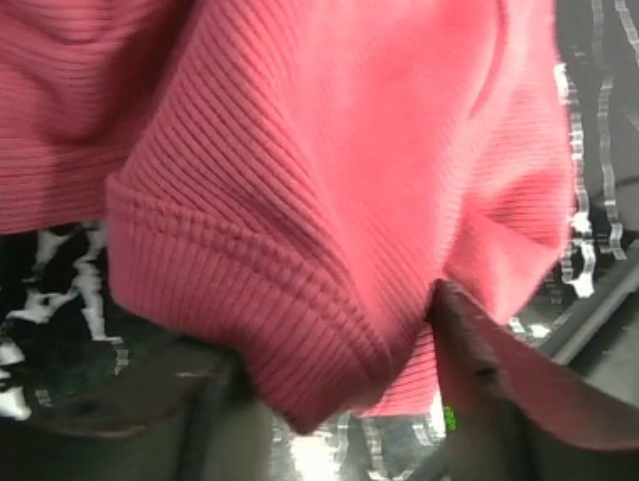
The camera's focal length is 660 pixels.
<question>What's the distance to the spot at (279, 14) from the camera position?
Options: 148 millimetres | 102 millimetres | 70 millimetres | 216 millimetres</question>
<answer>102 millimetres</answer>
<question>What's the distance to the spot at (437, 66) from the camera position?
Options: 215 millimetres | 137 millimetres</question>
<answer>137 millimetres</answer>
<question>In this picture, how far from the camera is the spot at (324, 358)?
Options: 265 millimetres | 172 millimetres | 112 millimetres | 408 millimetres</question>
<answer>112 millimetres</answer>
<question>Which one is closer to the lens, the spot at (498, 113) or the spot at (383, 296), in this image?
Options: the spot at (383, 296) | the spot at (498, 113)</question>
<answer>the spot at (383, 296)</answer>
